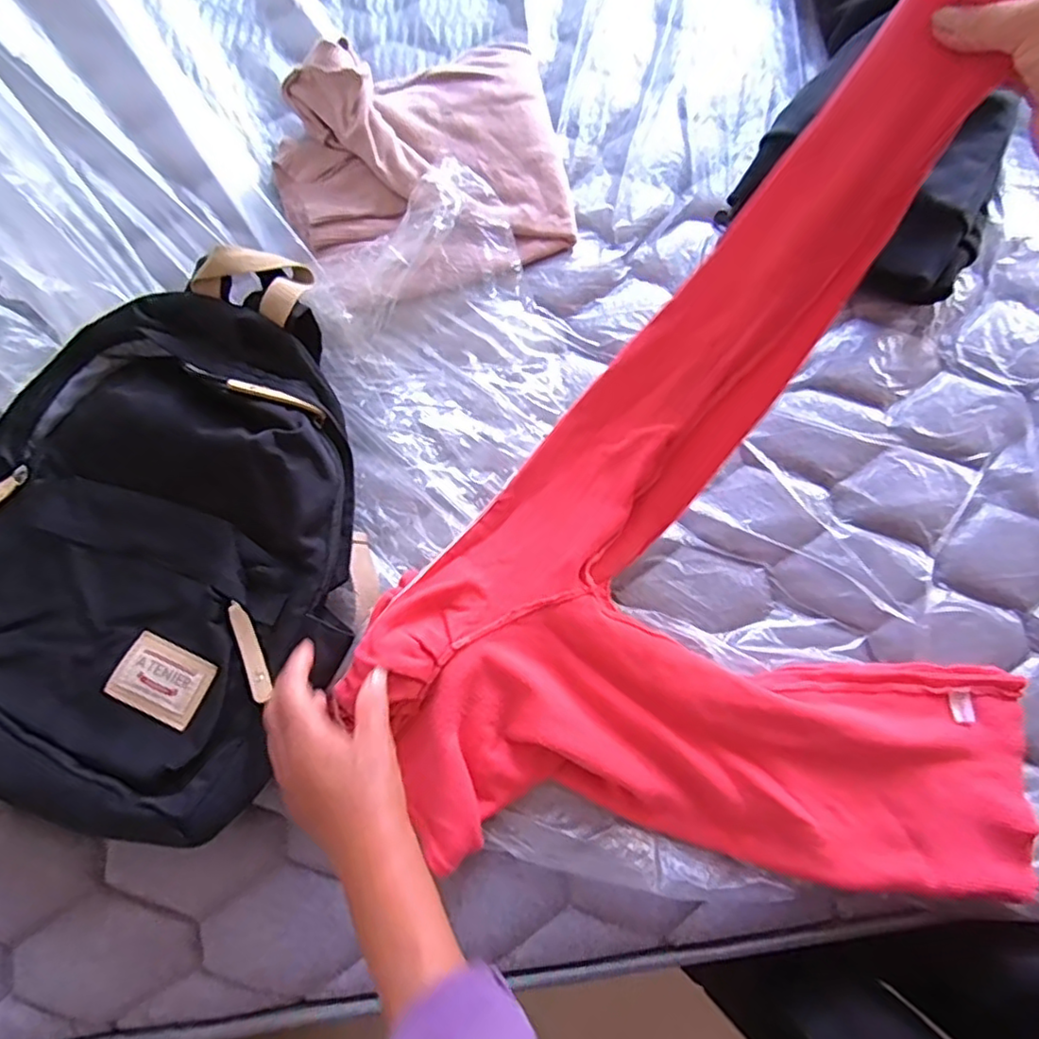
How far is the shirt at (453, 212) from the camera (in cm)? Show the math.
Edge pixels: (274, 178), (568, 178)
True size ≈ 29.2 cm
Apparent size = 568 - 274 = 294 px
Focal length ≈ 620 px
Depth = focal length × true size / apparent size = 620 × 29.2 / 294 = 61.6 cm
